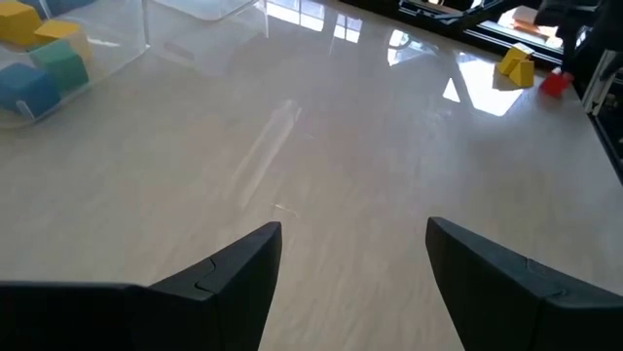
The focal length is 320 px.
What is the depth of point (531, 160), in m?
0.37
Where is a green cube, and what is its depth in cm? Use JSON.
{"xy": [54, 58], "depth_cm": 27.8}
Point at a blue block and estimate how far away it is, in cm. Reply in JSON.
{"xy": [26, 84], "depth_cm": 25.4}
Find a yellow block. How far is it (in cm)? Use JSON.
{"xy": [56, 29], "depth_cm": 30.1}
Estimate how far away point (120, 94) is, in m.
0.31
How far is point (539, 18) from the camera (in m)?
0.43
